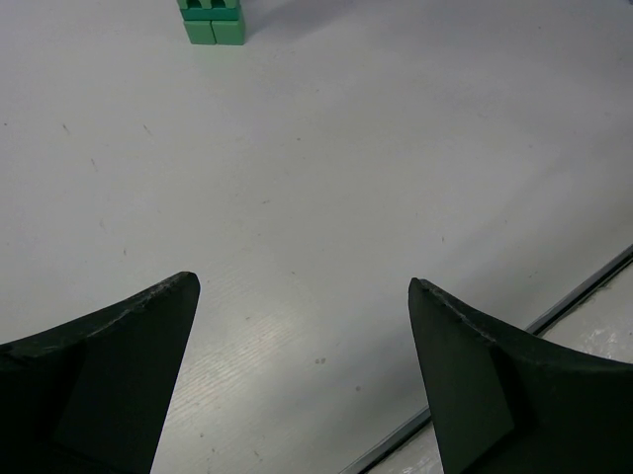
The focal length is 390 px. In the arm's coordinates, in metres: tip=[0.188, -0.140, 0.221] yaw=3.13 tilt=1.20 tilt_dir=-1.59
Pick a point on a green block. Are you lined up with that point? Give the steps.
Green block: at (199, 30)
Going straight down, the gripper lands at: (304, 333)
Offset right in the image ≈ -0.121 m
Offset up in the image ≈ 0.319 m
Image right, in the arm's axes = (cos(yaw), sin(yaw)) = (cos(3.13), sin(3.13)) = (-1.000, 0.012)
Image up, in the arm's axes = (-sin(yaw), cos(yaw)) = (-0.012, -1.000)
Move = offset right × image right + offset up × image up = -0.121 × (-1.000, 0.012) + 0.319 × (-0.012, -1.000) = (0.117, -0.320) m
New position = tip + move = (0.188, -0.140) + (0.117, -0.320) = (0.305, -0.460) m
Distance to move = √(0.117² + (-0.320)²) = 0.341 m
Lined up (within 0.02 m)? 0.341 ≥ 0.02, so no
